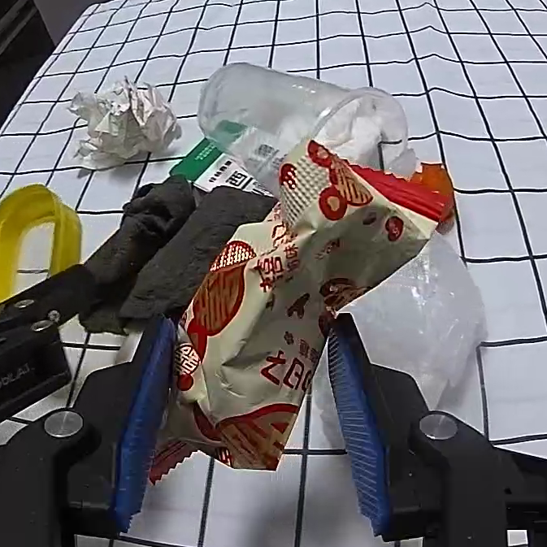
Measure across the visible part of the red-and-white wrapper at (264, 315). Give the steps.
Physical size ≈ 3.1 cm
Endpoints: (206, 277), (321, 353)
Apparent size = √((321 − 206)² + (353 − 277)²) = 138 px
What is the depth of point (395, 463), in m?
0.07
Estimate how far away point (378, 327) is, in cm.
17.7
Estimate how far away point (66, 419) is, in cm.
7.5
